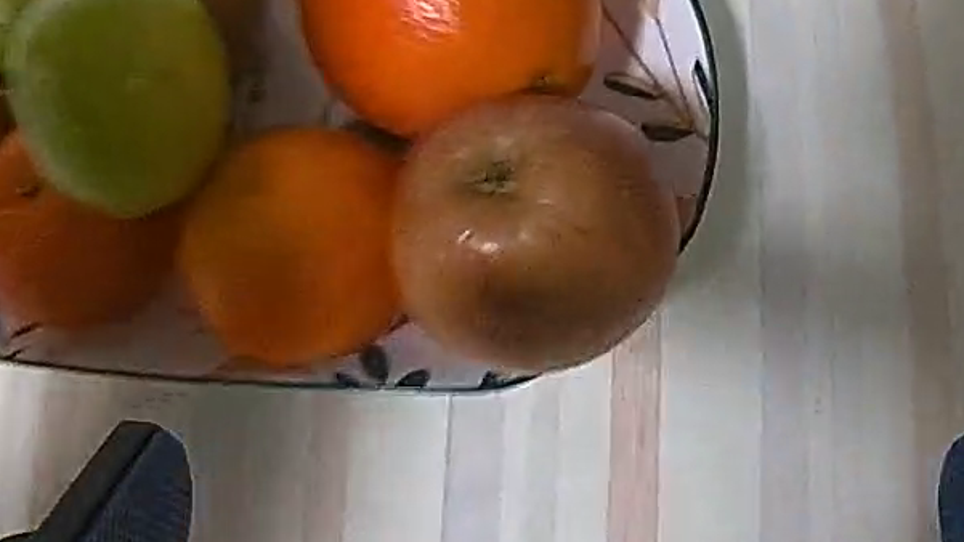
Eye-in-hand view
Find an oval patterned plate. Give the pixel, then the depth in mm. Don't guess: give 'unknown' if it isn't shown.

column 696, row 50, 265 millimetres

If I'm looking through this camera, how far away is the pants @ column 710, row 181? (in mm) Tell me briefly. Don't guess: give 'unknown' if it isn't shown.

unknown

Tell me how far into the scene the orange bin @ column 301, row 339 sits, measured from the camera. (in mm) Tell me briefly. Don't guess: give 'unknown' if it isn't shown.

unknown

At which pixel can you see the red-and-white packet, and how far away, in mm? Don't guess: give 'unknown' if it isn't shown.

unknown

